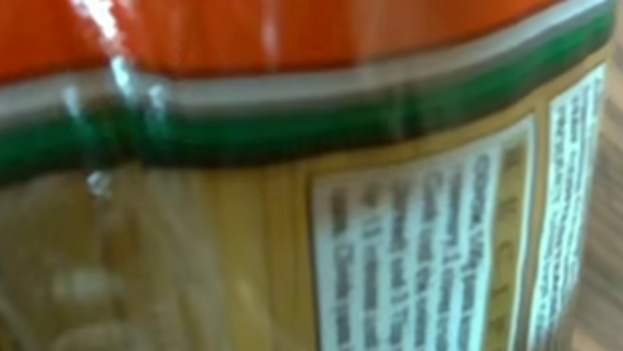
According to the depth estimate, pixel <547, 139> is 3.6 in from the camera.
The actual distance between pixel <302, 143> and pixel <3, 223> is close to 1.4 in.
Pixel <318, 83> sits 3.0 in from the camera.
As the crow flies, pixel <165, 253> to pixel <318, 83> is 1.1 in.
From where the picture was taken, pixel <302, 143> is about 3.1 in away.
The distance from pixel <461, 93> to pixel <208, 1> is 1.3 in.
